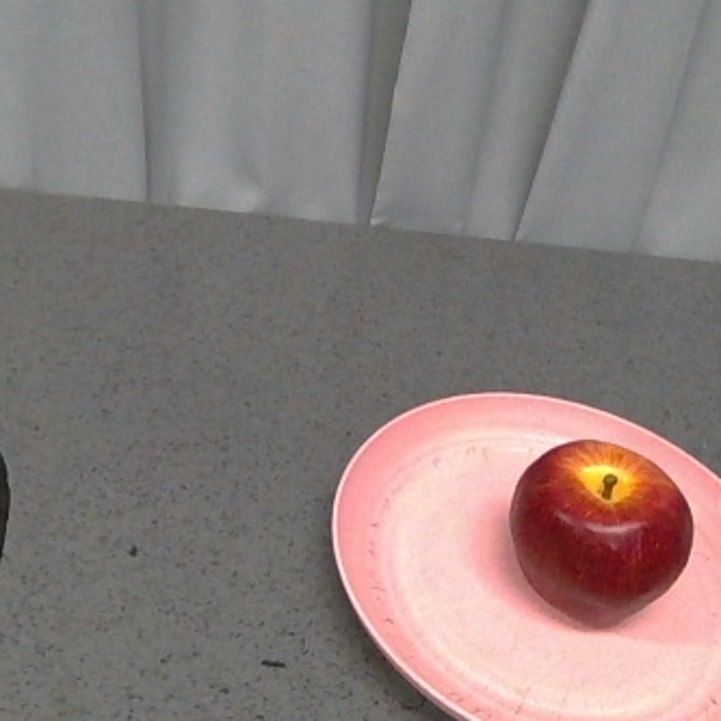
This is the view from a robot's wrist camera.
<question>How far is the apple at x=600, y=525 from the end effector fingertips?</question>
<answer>The apple at x=600, y=525 is 32.1 cm away.</answer>
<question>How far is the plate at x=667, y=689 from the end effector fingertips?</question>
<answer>The plate at x=667, y=689 is 36.7 cm away.</answer>
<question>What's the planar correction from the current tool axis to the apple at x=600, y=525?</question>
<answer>You'd move 13.3 cm to the right and 20.7 cm down.</answer>
